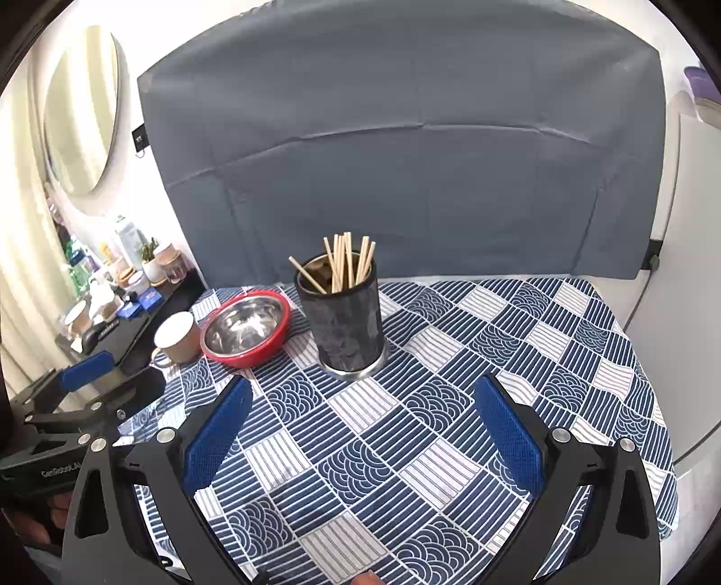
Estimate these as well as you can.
**Question:** Tell me the distance from the viewpoint to point (507,384).
**Answer:** 354 mm

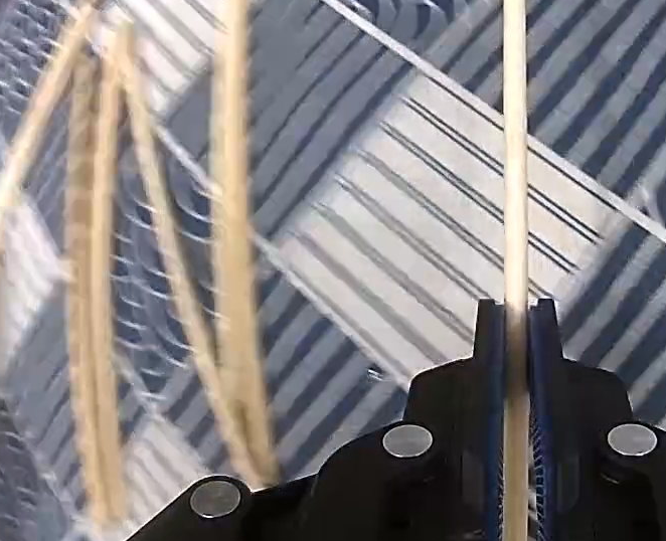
**Question:** Tell me the distance from the viewpoint to point (253,358).
**Answer:** 194 mm

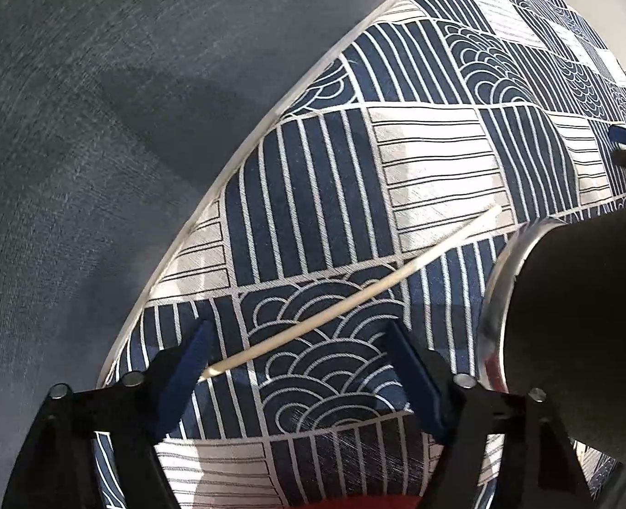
**Question:** Tell me the distance from the viewpoint to point (333,467).
**Answer:** 107 mm

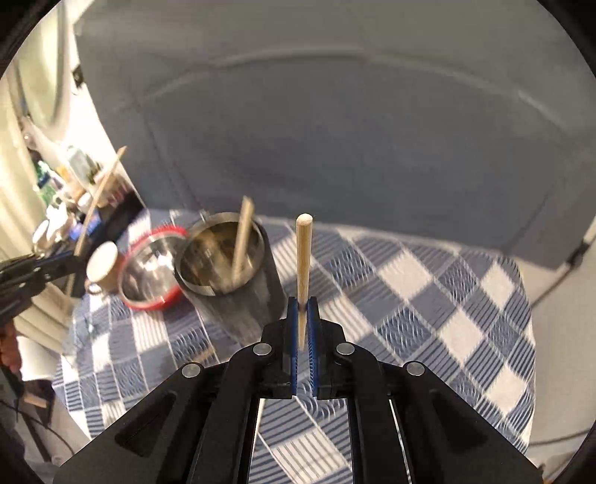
**Question:** Tell me the distance from the viewpoint to point (356,308).
**Answer:** 338 mm

